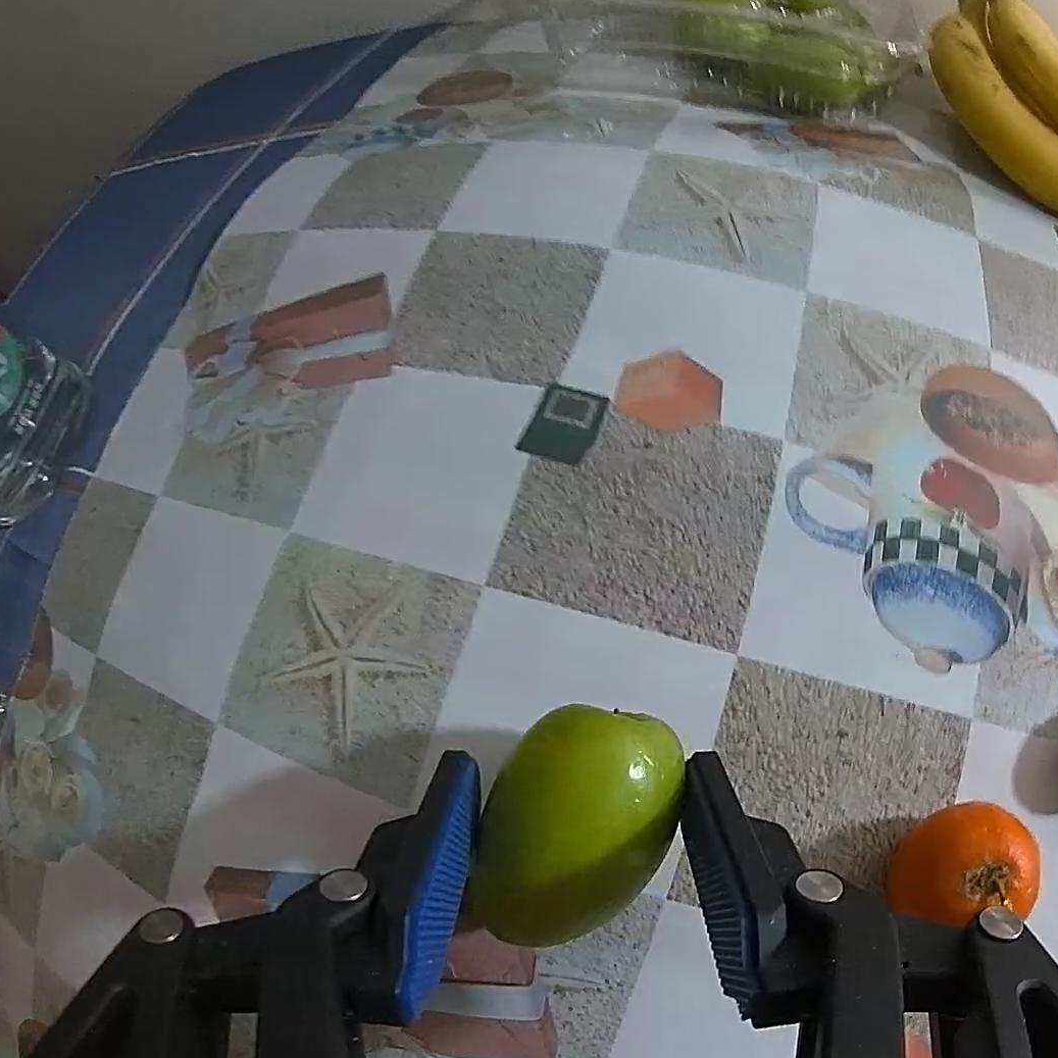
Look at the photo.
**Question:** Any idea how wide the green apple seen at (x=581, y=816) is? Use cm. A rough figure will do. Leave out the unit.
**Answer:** 4

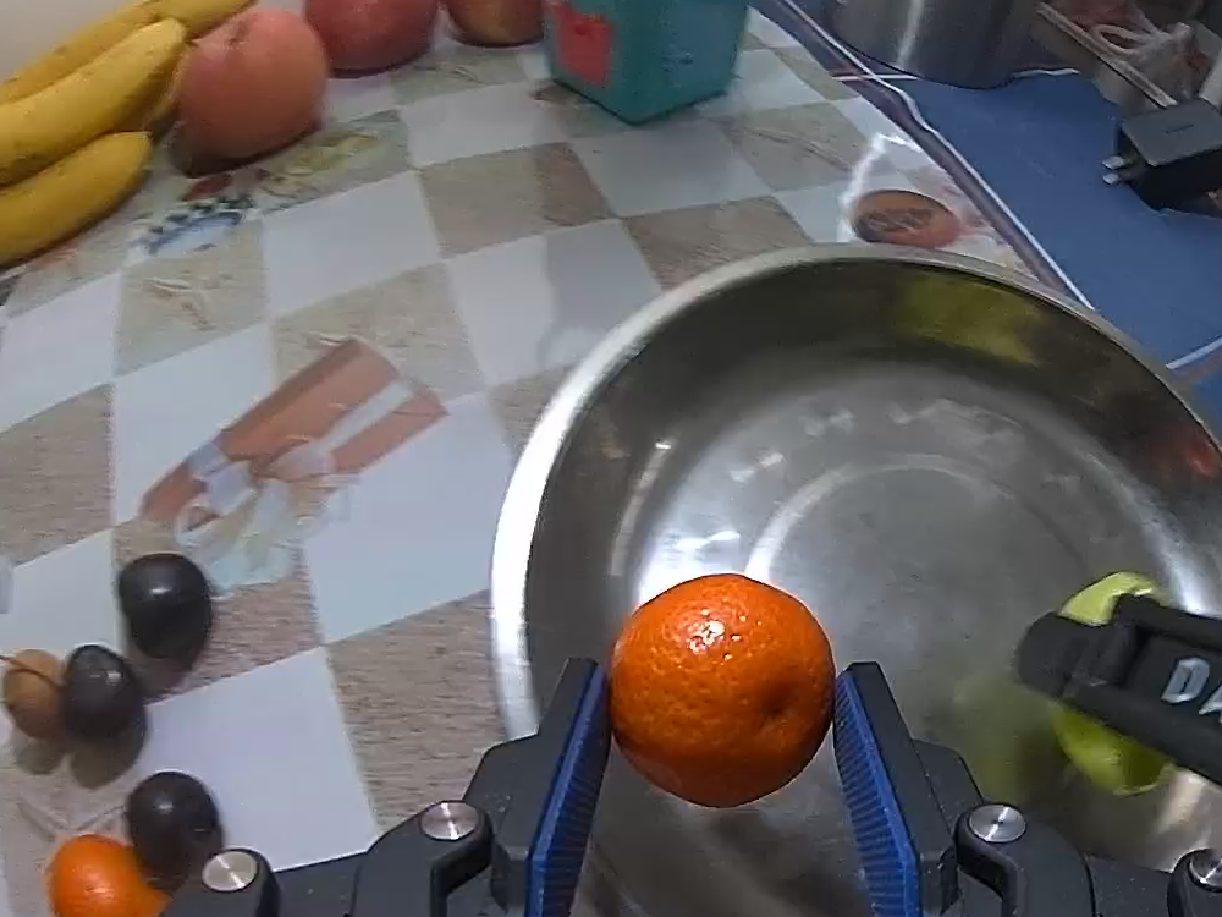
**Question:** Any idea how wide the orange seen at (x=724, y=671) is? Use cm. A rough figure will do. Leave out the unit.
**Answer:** 4

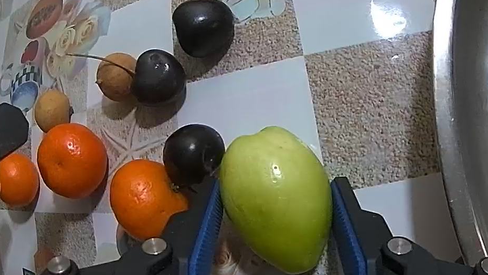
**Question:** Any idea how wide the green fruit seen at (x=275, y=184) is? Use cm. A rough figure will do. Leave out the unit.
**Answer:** 4

